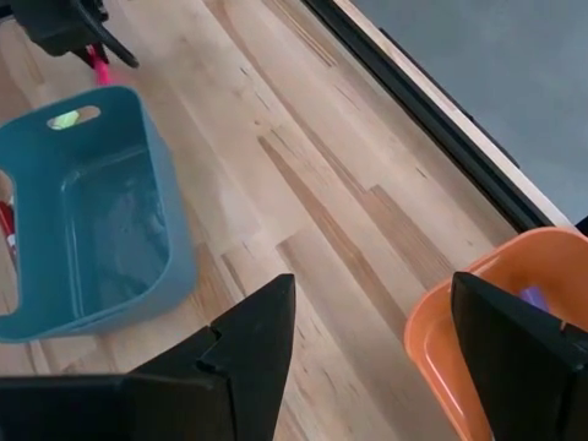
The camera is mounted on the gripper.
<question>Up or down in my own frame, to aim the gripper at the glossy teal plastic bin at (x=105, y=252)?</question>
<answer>down</answer>
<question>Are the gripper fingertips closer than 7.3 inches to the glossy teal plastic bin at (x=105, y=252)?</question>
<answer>nope</answer>
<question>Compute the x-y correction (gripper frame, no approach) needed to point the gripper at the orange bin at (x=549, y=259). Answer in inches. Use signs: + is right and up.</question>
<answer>5.6, -2.8</answer>
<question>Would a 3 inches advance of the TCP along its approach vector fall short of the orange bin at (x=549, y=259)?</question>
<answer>yep</answer>
